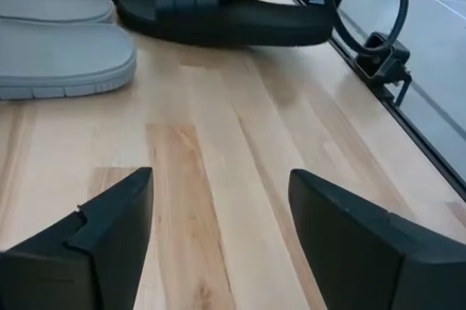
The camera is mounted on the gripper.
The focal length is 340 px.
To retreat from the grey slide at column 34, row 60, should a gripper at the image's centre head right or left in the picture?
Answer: Right.
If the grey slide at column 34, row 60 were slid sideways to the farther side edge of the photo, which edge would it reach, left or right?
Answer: Right.
